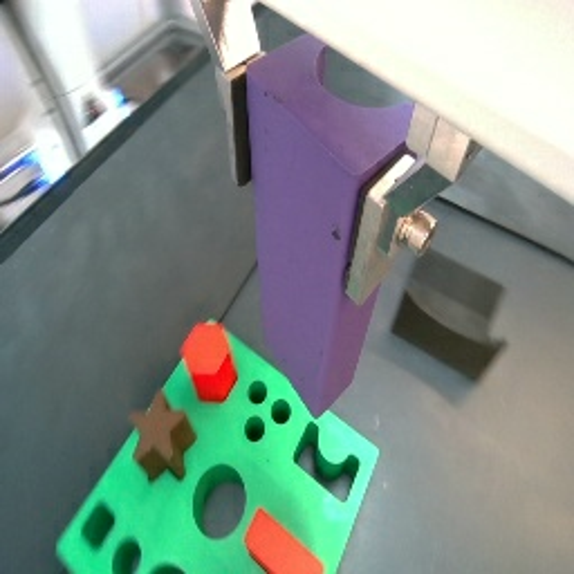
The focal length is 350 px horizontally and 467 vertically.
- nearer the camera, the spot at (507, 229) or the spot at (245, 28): the spot at (245, 28)
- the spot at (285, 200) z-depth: 16.3 centimetres
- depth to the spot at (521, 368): 45.3 centimetres
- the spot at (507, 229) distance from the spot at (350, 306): 51.6 centimetres
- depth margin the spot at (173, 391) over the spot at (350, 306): 22.3 centimetres
